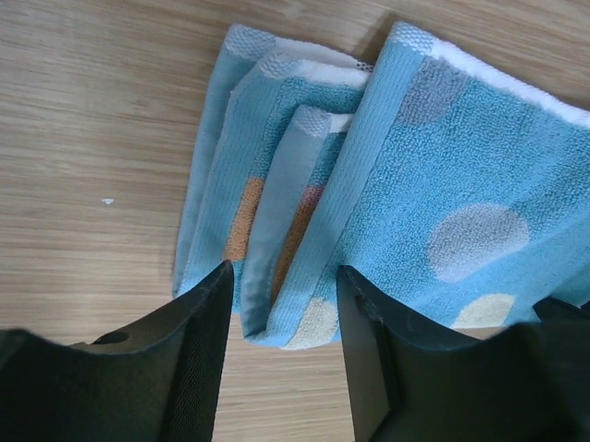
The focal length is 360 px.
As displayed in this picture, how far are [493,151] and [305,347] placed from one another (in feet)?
0.388

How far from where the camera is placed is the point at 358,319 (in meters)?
0.101

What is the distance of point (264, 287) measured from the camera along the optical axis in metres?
0.156

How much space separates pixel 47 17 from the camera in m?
0.098

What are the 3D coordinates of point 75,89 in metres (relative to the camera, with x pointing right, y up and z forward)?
(-0.069, 0.042, 0.112)

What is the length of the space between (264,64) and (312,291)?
9.1 centimetres

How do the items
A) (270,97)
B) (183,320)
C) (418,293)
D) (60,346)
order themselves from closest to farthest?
1. (60,346)
2. (183,320)
3. (270,97)
4. (418,293)

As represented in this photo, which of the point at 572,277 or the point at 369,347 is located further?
the point at 572,277

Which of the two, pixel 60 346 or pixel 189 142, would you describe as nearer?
pixel 60 346

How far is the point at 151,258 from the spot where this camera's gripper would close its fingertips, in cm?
6.3

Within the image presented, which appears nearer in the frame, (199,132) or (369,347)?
(369,347)

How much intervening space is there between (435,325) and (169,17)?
0.360ft

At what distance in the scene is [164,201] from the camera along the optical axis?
0.475 ft

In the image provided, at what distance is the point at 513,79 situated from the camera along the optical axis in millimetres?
130

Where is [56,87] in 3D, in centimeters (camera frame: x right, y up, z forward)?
(-7.4, 4.2, 11.0)

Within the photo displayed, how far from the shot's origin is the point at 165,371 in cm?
6.5

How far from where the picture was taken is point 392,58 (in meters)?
0.113

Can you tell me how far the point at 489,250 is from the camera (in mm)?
175

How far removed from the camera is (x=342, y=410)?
32.5cm

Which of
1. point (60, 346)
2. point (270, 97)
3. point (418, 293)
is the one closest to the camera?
point (60, 346)

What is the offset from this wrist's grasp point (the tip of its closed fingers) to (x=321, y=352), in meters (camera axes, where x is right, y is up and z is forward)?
(0.021, -0.071, 0.100)

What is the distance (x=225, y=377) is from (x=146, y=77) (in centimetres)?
20.1

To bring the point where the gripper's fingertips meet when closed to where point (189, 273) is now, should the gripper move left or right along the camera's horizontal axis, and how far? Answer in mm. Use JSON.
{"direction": "left", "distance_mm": 42}

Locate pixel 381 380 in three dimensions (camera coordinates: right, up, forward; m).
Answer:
(0.018, -0.034, 0.078)

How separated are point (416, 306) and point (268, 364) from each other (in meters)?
0.112

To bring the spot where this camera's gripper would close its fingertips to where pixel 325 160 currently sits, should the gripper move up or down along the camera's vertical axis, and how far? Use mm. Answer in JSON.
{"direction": "up", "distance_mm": 40}

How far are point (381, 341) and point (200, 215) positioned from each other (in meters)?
0.088
